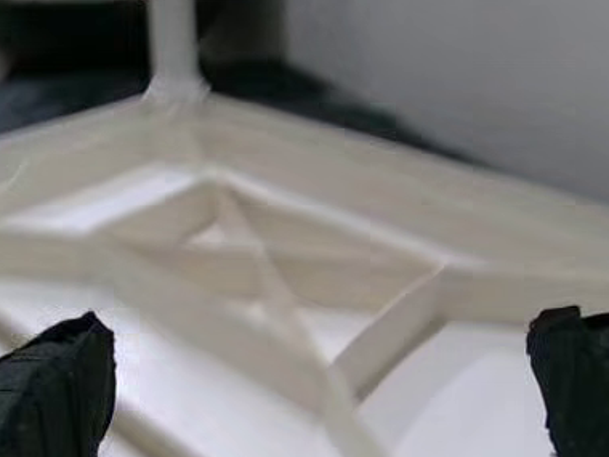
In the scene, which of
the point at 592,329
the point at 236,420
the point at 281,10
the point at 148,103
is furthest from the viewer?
the point at 281,10

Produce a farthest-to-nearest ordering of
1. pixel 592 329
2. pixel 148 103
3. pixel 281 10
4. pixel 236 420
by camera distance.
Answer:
pixel 281 10 > pixel 148 103 > pixel 236 420 > pixel 592 329

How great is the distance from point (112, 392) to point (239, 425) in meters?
0.151

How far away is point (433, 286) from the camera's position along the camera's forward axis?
30.5cm

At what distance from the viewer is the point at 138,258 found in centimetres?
30.6

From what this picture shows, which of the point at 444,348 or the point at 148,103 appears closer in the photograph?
the point at 444,348

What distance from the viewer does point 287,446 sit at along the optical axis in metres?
0.243

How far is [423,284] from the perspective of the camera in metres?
0.302

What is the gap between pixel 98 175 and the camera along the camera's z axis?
17.42 inches

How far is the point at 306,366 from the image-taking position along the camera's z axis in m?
0.264

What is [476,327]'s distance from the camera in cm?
29.9

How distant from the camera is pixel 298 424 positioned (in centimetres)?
25.3

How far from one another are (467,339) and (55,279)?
201 millimetres

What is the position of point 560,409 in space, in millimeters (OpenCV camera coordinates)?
(38, 27, 95)

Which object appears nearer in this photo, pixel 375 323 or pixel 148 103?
pixel 375 323

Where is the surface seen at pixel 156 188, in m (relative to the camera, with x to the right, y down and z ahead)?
(-0.100, -0.026, 0.433)

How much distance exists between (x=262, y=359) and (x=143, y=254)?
0.083 metres

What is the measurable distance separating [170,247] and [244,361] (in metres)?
0.073

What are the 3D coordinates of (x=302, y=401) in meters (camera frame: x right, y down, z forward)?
(-0.001, 0.071, 0.261)

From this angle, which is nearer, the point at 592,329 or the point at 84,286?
the point at 592,329

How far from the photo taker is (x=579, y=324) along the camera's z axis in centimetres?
9.3

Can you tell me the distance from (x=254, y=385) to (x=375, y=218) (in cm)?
16.7

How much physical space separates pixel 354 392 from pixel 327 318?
4.4 cm
